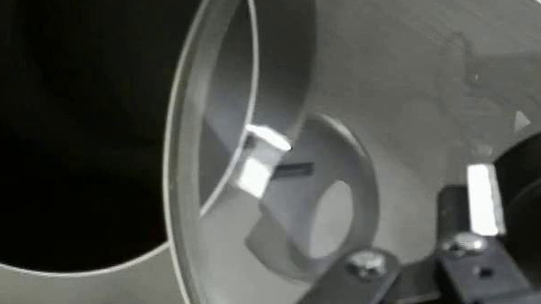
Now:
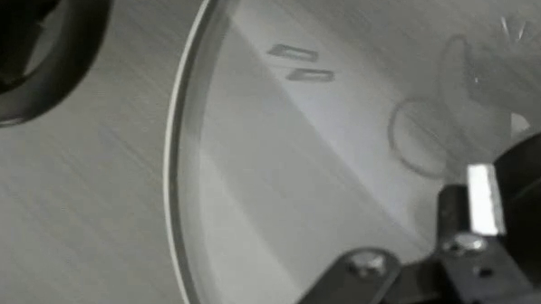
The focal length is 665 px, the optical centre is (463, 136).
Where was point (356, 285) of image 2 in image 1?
on the gripper
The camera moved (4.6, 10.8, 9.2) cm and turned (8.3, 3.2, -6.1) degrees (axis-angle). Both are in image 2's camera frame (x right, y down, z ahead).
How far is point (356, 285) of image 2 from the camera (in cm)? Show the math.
In image 1: it moves with the camera, so can't triangulate
Depth ≈ 11.0 cm
